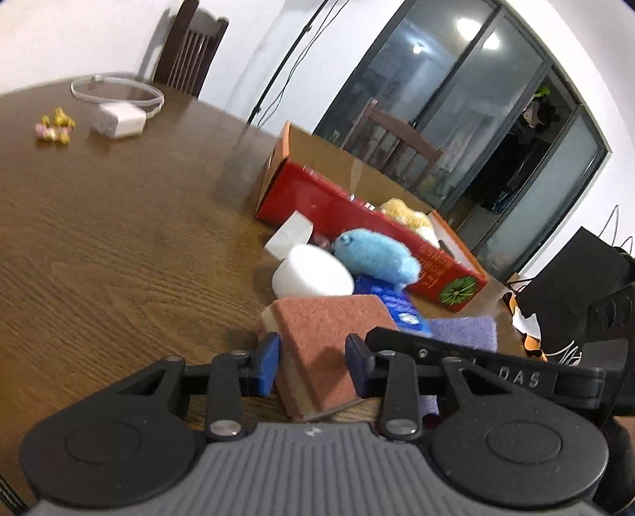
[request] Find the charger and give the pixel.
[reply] <116, 117>
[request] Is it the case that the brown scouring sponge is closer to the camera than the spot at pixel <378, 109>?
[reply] yes
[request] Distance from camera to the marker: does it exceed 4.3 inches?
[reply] not in frame
